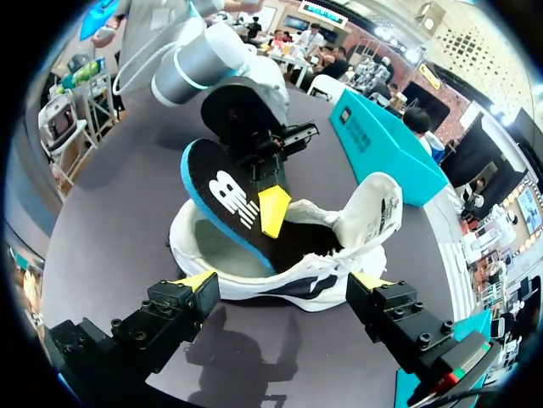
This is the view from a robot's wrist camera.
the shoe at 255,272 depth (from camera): 147 millimetres
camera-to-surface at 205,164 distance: 103 millimetres
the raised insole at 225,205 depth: 107 millimetres
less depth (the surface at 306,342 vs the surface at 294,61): The surface at 306,342
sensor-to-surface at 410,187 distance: 387 millimetres
